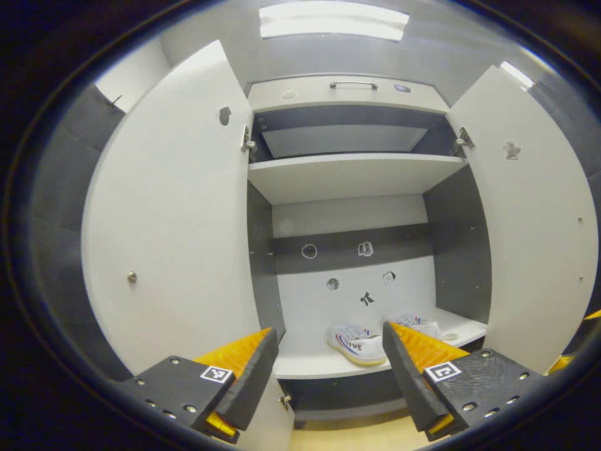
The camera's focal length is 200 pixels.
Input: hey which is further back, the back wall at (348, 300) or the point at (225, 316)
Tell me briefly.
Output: Farther: the back wall at (348, 300)
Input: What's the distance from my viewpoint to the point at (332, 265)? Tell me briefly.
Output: It's 61.0 cm away.
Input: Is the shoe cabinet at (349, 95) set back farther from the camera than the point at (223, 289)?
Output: yes
